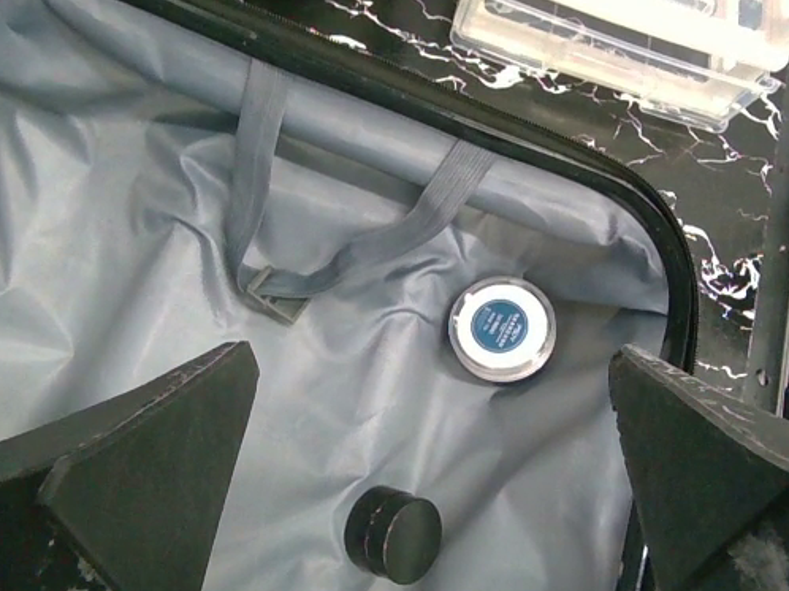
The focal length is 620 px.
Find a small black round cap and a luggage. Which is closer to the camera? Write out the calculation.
Small black round cap: at (393, 526), depth ≈ 32.0 cm
Luggage: at (171, 176), depth ≈ 36.4 cm
Comparison: 32.0 < 36.4
Closer to the camera: small black round cap
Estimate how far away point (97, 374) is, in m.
0.34
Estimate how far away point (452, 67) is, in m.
0.46
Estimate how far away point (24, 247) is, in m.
0.35
